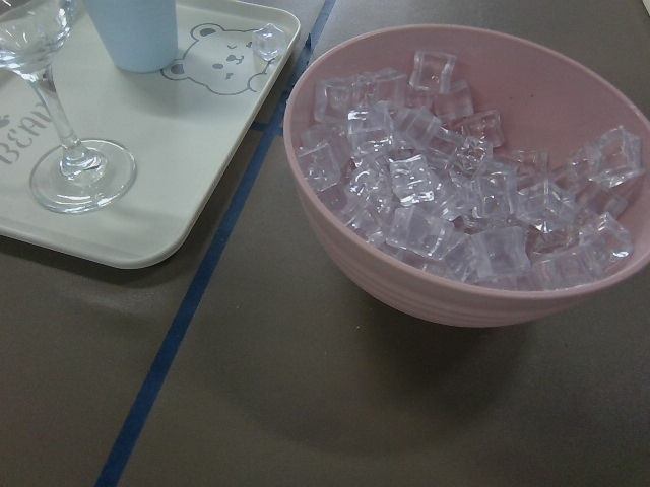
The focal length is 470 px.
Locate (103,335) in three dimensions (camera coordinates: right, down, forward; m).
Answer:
(-0.127, 0.051, 0.270)

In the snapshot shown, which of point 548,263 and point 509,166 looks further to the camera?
point 509,166

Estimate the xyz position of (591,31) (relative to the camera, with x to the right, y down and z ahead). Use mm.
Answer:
(280, -226, 494)

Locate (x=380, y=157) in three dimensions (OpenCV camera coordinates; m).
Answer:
(0.031, -0.050, 0.266)

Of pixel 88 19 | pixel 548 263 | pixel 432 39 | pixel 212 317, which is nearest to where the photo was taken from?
pixel 548 263

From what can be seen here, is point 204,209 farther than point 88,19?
No

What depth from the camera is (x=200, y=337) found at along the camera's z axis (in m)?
0.272

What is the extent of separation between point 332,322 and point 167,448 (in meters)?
0.111

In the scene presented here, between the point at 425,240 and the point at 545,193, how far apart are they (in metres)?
0.086

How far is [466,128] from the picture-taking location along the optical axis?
31.0 centimetres

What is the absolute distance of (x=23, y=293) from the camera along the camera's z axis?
11.08 inches

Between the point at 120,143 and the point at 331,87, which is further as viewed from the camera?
the point at 120,143

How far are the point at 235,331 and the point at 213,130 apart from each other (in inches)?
6.87

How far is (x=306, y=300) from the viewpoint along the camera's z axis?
290 millimetres

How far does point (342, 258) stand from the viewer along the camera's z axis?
22.6cm

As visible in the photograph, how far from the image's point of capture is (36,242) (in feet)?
0.967

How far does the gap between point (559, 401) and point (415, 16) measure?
398 millimetres

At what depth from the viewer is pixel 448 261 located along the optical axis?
233 millimetres

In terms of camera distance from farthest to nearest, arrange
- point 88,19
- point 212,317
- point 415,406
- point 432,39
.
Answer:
point 88,19
point 432,39
point 212,317
point 415,406

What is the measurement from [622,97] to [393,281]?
19.2 cm

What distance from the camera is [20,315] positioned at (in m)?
0.273

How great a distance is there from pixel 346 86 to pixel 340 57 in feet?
0.058

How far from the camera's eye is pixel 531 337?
0.934ft
